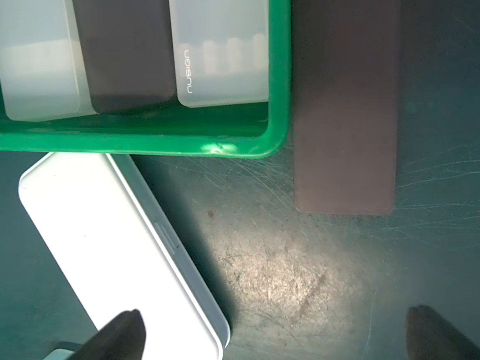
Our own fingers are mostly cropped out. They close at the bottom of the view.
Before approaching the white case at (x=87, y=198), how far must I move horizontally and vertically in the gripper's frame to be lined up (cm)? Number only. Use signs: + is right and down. (-14.2, 2.8)
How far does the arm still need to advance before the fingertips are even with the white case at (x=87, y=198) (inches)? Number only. 4.9
